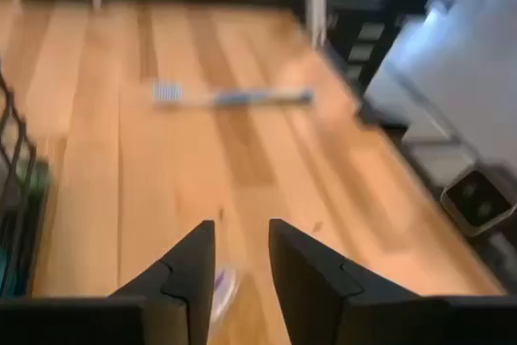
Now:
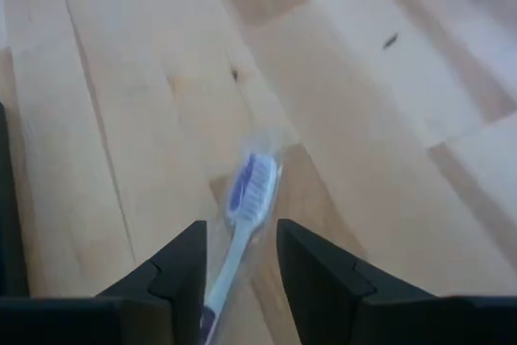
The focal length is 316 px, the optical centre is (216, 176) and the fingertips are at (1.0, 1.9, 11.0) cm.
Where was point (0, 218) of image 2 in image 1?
[30, 266]
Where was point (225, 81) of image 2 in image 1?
[214, 215]
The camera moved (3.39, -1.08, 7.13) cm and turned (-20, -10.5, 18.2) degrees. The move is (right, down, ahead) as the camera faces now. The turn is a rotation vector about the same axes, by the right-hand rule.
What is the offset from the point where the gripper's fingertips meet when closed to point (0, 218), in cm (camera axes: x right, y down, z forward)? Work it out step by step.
In image 1: (30, 266)
Lens distortion: small
With the camera's turn undone = (30, 266) rotated by (20, 10.5, -18.2) degrees = (124, 190)
Shift in x = 124 − 0 = 124 px
Pixels from centre = 124 − 216 = -92 px
Depth = (focal length × move right − pixels from centre × move ahead) ÷ shift = (316 × 3.39 − (-92) × 7.13) ÷ 124 = (1071.24 − (-655.96)) ÷ 124 = 1727.2 ÷ 124 = 13.9 cm
Right of the camera = (x − centre x) × depth ÷ focal length = (0 − 216) × 13.9 ÷ 316 = -9.5 cm
Down from the camera = (y − centre y) × depth ÷ focal length = (218 − 176) × 13.9 ÷ 316 = 1.8 cm
Offset = (right, down, depth) − fingertips = (-9.5, 1.8, 13.9) − (1.0, 1.9, 11.0) = (-10.5, -0.1, 2.9) cm
Is that point where the fingertips would close? no
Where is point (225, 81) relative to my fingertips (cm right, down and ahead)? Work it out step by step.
In image 1: (214, 215)
Lens distortion: small
With the camera's turn undone = (214, 215) rotated by (20, 10.5, -18.2) degrees = (267, 94)
Shift in x = 267 − 225 = 42 px
Pixels from centre = 267 − 216 = 51 px
Depth = (focal length × move right − pixels from centre × move ahead) ÷ shift = (316 × 3.39 − 51 × 7.13) ÷ 42 = (1071.24 − 363.63) ÷ 42 = 707.61 ÷ 42 = 16.8 cm
Right of the camera = (x − centre x) × depth ÷ focal length = (225 − 216) × 16.8 ÷ 316 = 0.5 cm
Down from the camera = (y − centre y) × depth ÷ focal length = (81 − 176) × 16.8 ÷ 316 = -5.1 cm
Offset = (right, down, depth) − fingertips = (0.5, -5.1, 16.8) − (1.0, 1.9, 11.0) = (-0.5, -7.0, 5.8) cm
Is that point where the fingertips would close? no
